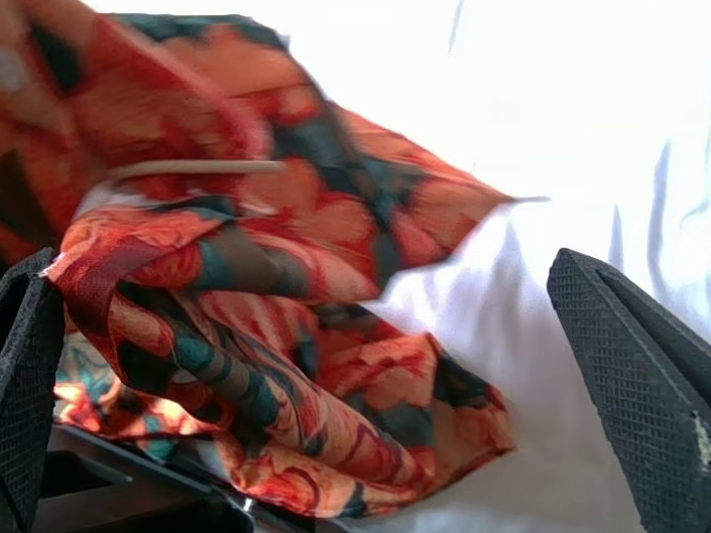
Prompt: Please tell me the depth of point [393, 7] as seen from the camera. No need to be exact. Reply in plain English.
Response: The camera is 57 cm from point [393, 7].

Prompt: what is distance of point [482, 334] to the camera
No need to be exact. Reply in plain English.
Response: 52 cm.

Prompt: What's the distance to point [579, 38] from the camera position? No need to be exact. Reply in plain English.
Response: It's 54 cm away.

